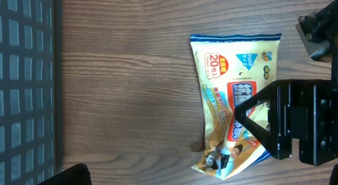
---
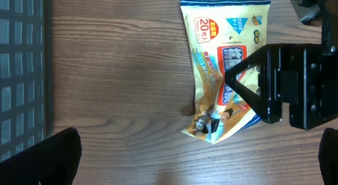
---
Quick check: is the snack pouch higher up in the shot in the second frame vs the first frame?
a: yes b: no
a
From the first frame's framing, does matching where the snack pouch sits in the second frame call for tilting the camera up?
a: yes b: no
b
